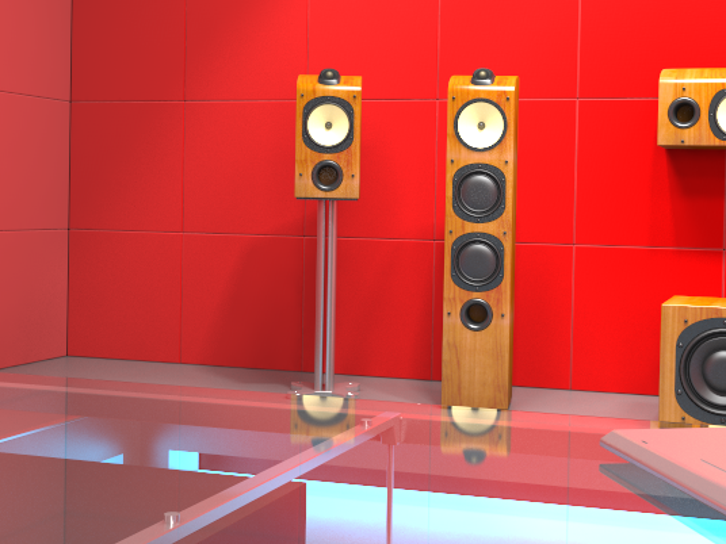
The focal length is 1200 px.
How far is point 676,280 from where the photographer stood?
13.0 feet

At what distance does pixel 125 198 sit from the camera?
468 centimetres

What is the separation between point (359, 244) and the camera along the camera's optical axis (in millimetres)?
4354

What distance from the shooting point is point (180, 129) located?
15.0 ft

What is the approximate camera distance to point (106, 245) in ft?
15.5

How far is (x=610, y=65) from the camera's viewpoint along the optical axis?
13.1 ft

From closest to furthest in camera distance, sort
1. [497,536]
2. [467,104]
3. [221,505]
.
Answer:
[497,536] → [221,505] → [467,104]

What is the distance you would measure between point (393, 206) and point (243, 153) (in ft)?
2.05

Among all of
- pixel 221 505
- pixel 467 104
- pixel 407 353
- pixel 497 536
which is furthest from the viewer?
pixel 407 353

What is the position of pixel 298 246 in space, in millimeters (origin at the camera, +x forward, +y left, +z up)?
(4434, 235, 93)

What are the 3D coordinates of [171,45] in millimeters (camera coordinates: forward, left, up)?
(4578, 727, 863)

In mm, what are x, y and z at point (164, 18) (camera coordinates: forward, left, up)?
(4581, 754, 967)

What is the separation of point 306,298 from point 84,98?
47.5 inches

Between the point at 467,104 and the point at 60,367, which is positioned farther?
the point at 60,367

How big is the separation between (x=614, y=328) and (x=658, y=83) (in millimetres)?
838

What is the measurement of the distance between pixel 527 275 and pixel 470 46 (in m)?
0.83

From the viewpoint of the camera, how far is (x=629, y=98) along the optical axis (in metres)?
3.99

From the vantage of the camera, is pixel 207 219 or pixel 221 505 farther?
pixel 207 219

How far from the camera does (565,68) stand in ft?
13.3

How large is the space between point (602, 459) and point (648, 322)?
3.18 meters

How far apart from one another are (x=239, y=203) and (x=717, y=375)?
76.7 inches

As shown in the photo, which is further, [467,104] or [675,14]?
[675,14]

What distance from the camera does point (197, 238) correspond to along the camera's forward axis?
15.0ft
